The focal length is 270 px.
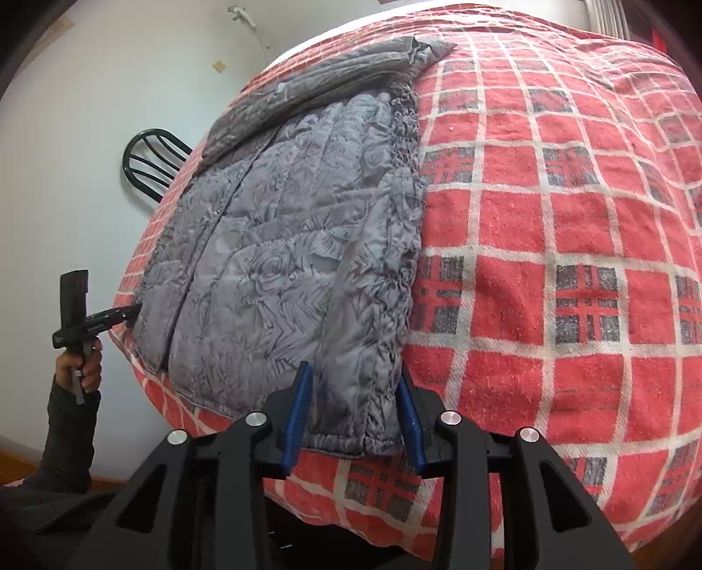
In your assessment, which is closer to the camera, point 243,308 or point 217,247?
point 243,308

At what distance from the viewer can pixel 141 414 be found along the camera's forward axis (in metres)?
0.92

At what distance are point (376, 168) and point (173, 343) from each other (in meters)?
0.23

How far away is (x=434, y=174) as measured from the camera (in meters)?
0.17

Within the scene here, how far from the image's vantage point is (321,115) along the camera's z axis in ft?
0.81

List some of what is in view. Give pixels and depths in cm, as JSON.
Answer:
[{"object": "red plaid blanket", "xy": [548, 262], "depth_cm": 11.4}, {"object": "black chair", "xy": [148, 162], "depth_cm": 89.9}, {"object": "jacket", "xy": [285, 262], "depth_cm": 17.1}]

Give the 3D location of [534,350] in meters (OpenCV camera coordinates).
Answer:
(0.087, 0.024, 0.105)

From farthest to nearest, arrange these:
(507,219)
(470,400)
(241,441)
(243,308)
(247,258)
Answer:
(247,258), (243,308), (507,219), (470,400), (241,441)

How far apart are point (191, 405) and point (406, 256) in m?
0.21

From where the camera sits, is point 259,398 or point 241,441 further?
point 259,398

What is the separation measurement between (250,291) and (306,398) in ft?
0.33

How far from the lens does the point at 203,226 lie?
10.49 inches

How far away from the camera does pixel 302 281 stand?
0.513ft

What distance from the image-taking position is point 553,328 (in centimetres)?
10.3

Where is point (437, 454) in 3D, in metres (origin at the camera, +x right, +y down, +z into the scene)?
(0.024, 0.044, 0.064)

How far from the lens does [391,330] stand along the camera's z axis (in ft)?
0.39

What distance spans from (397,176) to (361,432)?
14.7 cm

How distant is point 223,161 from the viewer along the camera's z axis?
35.3cm
